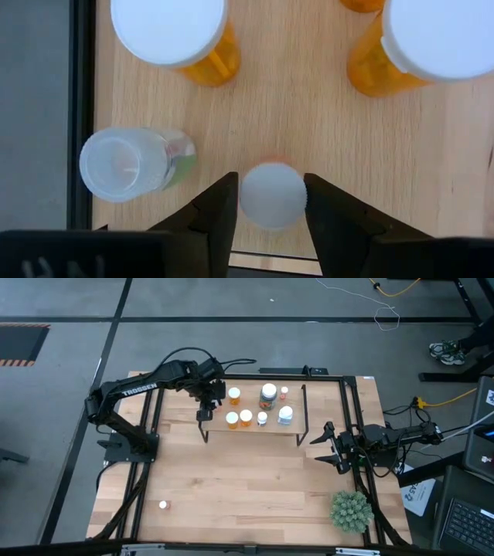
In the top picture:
the small bottle @ (272, 193) aperture needed	2.5 centimeters
depth of the small bottle @ (272, 193)	9.1 centimeters
